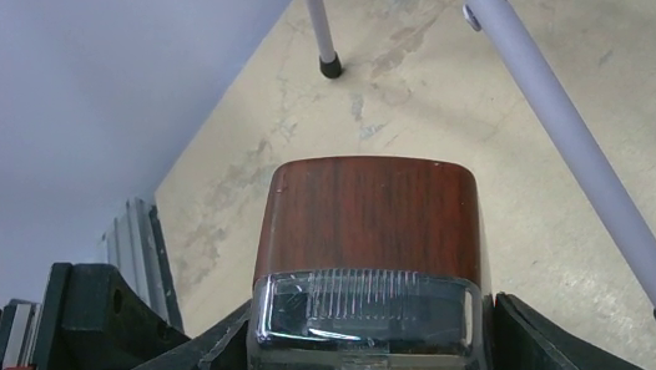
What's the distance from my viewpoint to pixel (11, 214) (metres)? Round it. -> Approx. 0.72 metres.
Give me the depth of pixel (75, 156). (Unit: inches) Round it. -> Approx. 28 inches.
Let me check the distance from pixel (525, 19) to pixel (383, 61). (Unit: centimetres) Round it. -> Approx. 14 centimetres.
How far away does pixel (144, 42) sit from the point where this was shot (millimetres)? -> Approx. 681 millimetres.
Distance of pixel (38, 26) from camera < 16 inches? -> No.
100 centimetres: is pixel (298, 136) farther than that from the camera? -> No.
